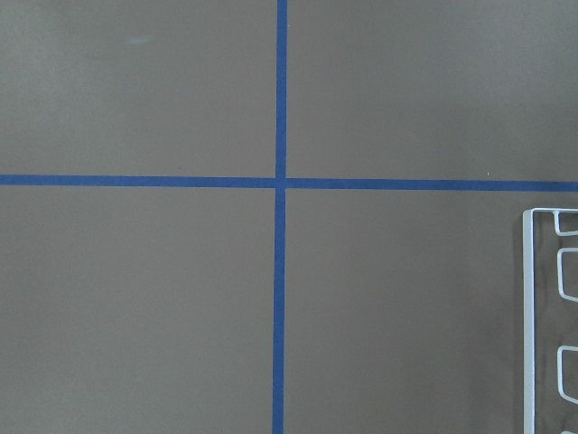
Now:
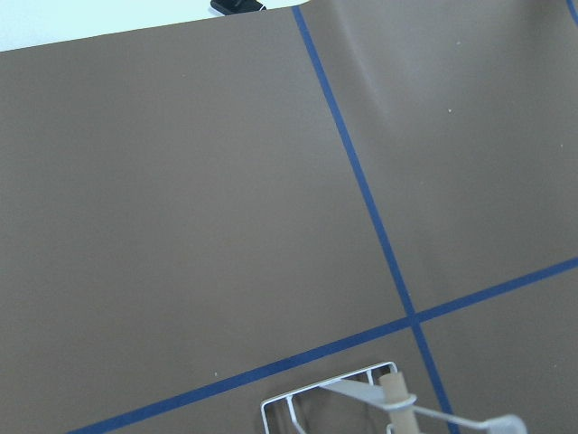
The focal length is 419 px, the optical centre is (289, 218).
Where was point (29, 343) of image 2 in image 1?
[333, 95]
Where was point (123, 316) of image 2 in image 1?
[416, 97]
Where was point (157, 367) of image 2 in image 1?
[438, 150]
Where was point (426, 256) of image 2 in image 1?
out of view
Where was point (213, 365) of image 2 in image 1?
[487, 165]
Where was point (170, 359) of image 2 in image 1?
[450, 147]
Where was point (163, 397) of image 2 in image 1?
[438, 177]
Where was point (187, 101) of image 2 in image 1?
out of view
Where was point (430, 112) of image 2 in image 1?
out of view
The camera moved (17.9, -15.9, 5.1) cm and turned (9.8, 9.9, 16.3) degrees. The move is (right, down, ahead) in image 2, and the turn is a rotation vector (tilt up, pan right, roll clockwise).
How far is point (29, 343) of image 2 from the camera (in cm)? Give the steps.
Match in image 1: (333, 95)
Lens distortion: small
Without the rotation = (333, 95) rotated by (-9.8, -9.9, -16.3) degrees = (236, 172)
Shift in x = 236 - 29 = 207 px
Pixels from centre = 236 - 289 = -53 px
Depth = (focal length * move right - pixels from centre * move ahead) / shift = (419 * 17.9 - (-53) * 5.1) / 207 = (7500.1 - (-270.3)) / 207 = 7770.4 / 207 = 37.5 cm
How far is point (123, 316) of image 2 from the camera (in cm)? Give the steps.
Match in image 1: (416, 97)
Lens distortion: small
Without the rotation = (416, 97) rotated by (-9.8, -9.9, -16.3) degrees = (311, 155)
Shift in x = 311 - 123 = 188 px
Pixels from centre = 311 - 289 = 22 px
Depth = (focal length * move right - pixels from centre * move ahead) / shift = (419 * 17.9 - 22 * 5.1) / 188 = (7500.1 - 112.2) / 188 = 7387.9 / 188 = 39.3 cm
